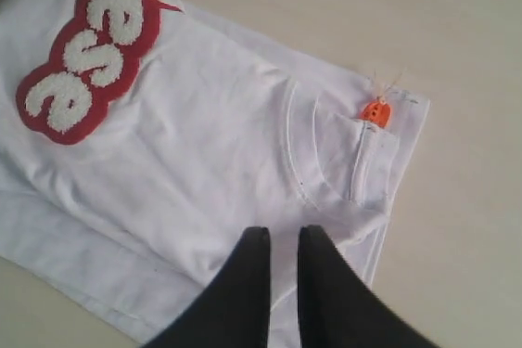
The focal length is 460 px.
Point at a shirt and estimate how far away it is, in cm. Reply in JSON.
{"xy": [219, 142], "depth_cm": 32.0}
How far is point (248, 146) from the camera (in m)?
0.320
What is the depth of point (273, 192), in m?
0.313
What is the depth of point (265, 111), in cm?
32.3
